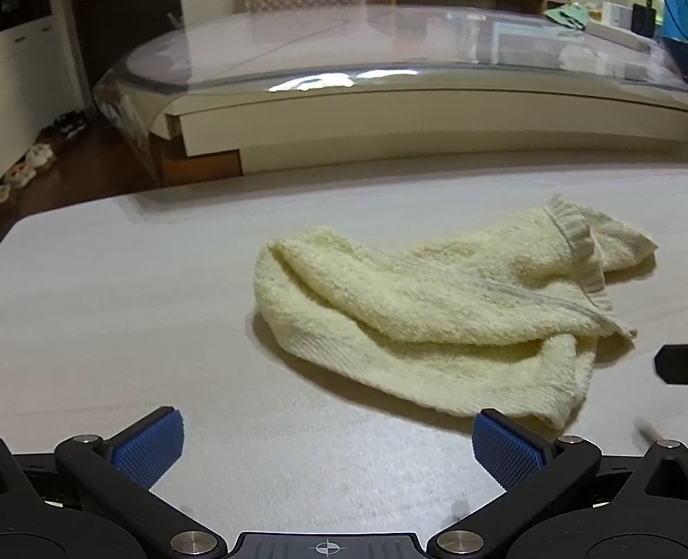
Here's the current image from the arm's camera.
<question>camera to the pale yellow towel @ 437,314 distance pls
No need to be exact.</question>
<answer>23 centimetres</answer>
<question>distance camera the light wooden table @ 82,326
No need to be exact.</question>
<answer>25 centimetres</answer>
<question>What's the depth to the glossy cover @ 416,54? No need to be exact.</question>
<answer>41 centimetres</answer>
